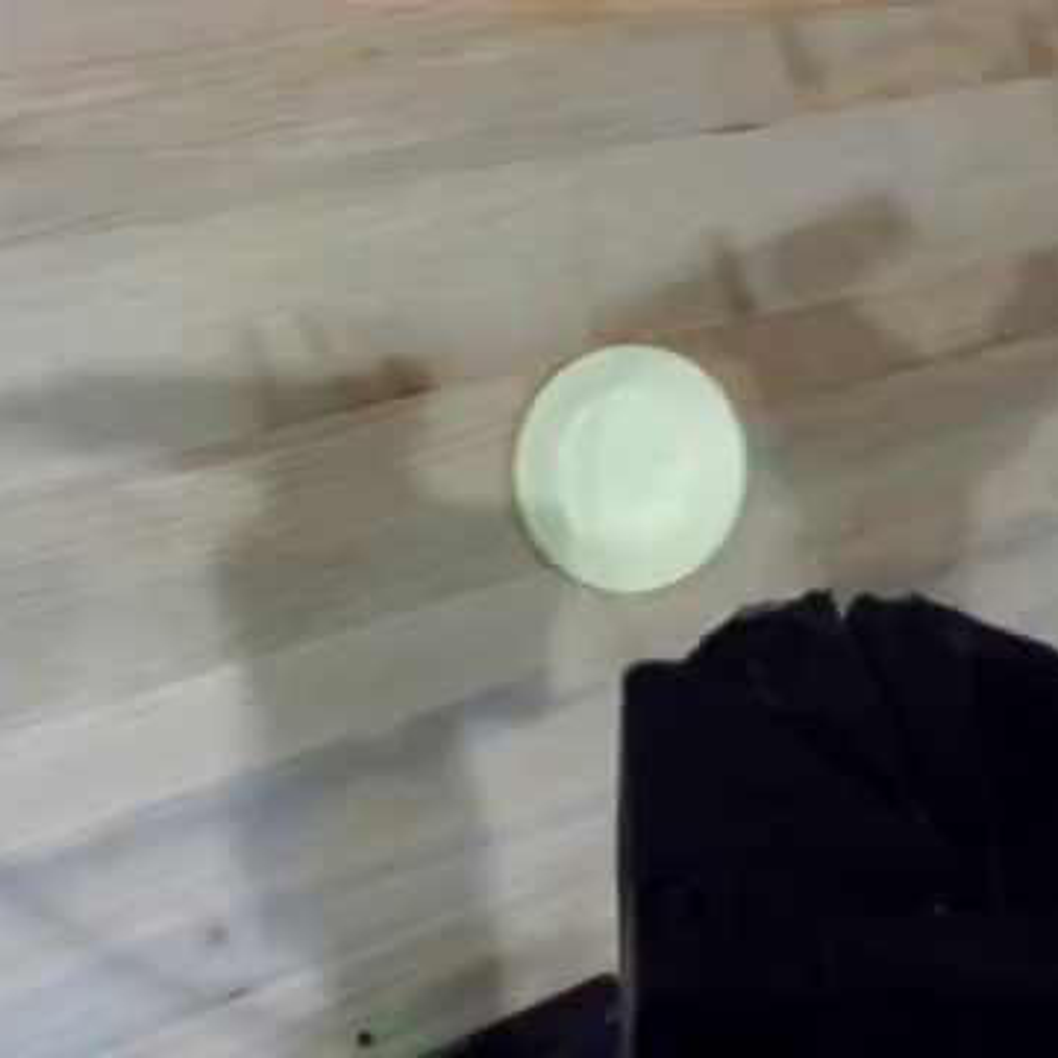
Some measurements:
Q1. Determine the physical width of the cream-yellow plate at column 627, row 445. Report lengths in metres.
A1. 0.114

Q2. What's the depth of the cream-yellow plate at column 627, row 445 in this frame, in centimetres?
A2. 50.7

